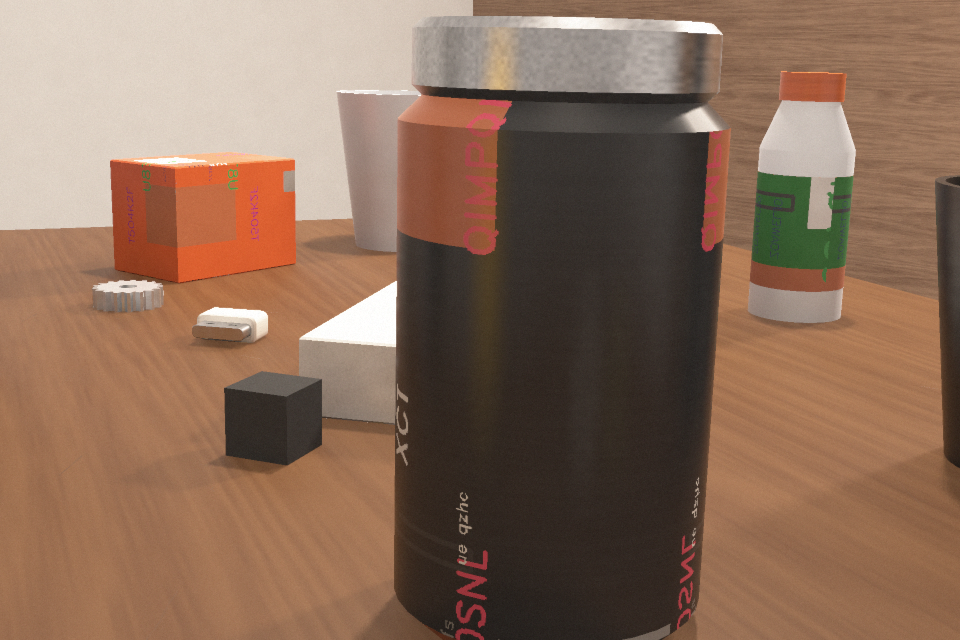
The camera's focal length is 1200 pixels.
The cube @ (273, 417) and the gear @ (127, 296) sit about 22.7 centimetres from each other.
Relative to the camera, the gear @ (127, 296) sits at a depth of 55.3 centimetres.
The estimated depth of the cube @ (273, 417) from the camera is 35.4 centimetres.
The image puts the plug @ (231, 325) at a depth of 49.7 centimetres.
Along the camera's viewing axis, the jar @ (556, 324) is 22.0 centimetres out.
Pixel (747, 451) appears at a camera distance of 37.9 centimetres.
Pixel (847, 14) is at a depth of 385.3 centimetres.
